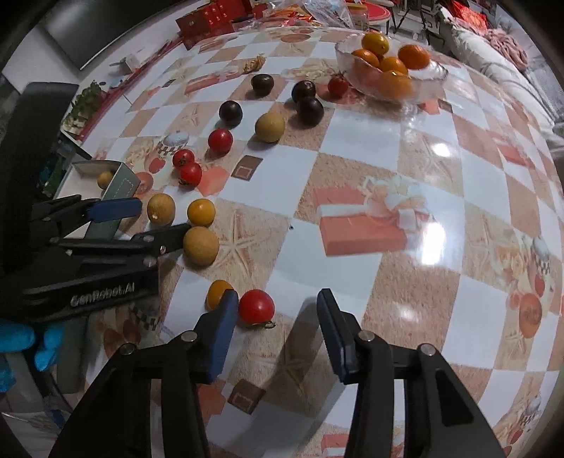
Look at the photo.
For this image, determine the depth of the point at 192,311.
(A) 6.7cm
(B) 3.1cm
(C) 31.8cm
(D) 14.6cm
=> D
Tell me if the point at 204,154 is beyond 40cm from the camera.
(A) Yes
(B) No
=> B
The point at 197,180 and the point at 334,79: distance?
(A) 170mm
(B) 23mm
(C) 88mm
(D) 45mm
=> A
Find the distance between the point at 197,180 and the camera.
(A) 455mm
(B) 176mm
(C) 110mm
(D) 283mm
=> B
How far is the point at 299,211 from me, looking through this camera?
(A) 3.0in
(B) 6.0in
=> B
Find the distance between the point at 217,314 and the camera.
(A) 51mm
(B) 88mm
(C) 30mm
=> B
